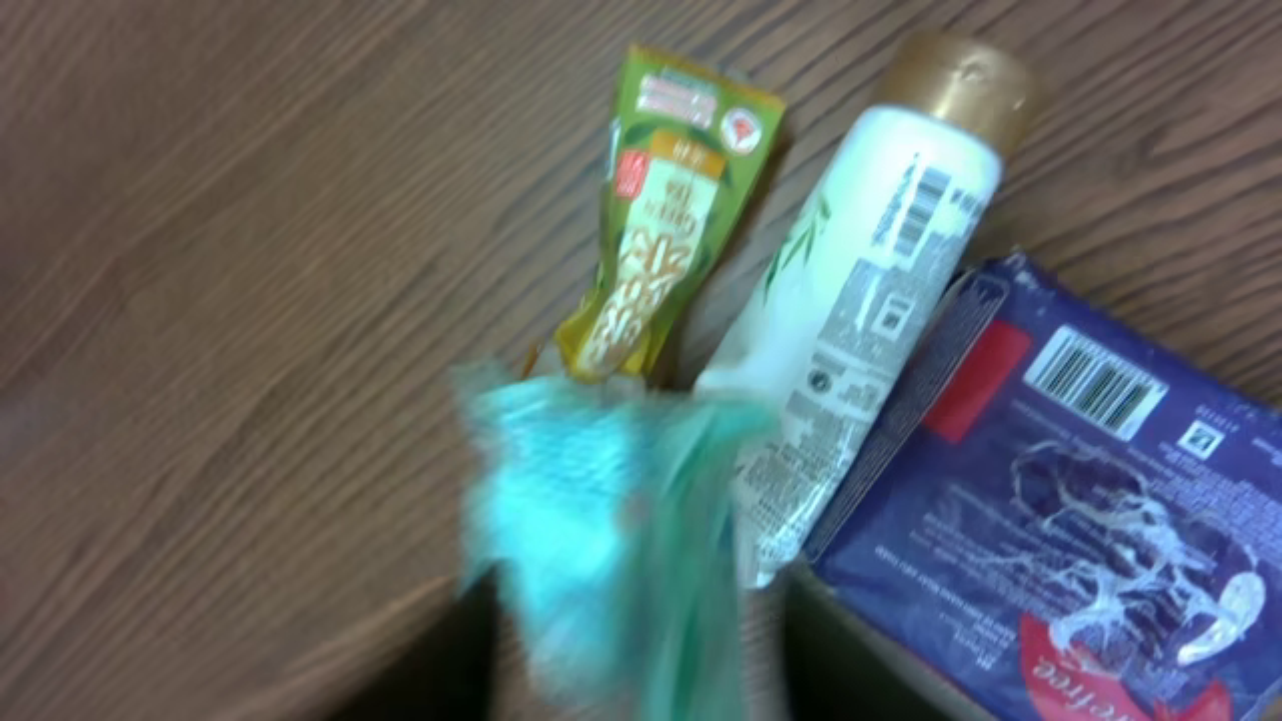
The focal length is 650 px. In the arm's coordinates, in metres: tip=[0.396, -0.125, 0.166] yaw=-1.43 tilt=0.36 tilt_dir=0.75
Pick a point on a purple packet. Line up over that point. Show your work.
Purple packet: pixel (1048, 533)
Going straight down, the gripper lands at: (727, 387)
Error right in the image ~ 0.096 m
Error up in the image ~ -0.027 m
Image right, in the arm's axes = (cos(yaw), sin(yaw)) = (cos(-1.43), sin(-1.43)) = (0.140, -0.990)
Image up, in the arm's axes = (-sin(yaw), cos(yaw)) = (0.990, 0.140)
Move = error right * image right + error up * image up = 0.096 * (0.140, -0.990) + (-0.027) * (0.990, 0.140) = (-0.013, -0.099) m
New position = tip + move = (0.396, -0.125) + (-0.013, -0.099) = (0.383, -0.224) m
Distance to move = sqrt((-0.013)**2 + (-0.099)**2) = 0.100 m
Lined up before the move (within 0.02 m)? 0.100 >= 0.02, so no
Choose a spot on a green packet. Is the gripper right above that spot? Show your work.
Green packet: pixel (696, 121)
Going straight down, the gripper lands at: (727, 387)
Error right in the image ~ -0.008 m
Error up in the image ~ 0.092 m
Image right, in the arm's axes = (cos(yaw), sin(yaw)) = (cos(-1.43), sin(-1.43)) = (0.140, -0.990)
Image up, in the arm's axes = (-sin(yaw), cos(yaw)) = (0.990, 0.140)
Move = error right * image right + error up * image up = -0.008 * (0.140, -0.990) + 0.092 * (0.990, 0.140) = (0.090, 0.021) m
New position = tip + move = (0.396, -0.125) + (0.090, 0.021) = (0.486, -0.104) m
Distance to move = sqrt(0.090**2 + 0.021**2) = 0.092 m
Lined up (within 0.02 m)? 0.092 >= 0.02, so no
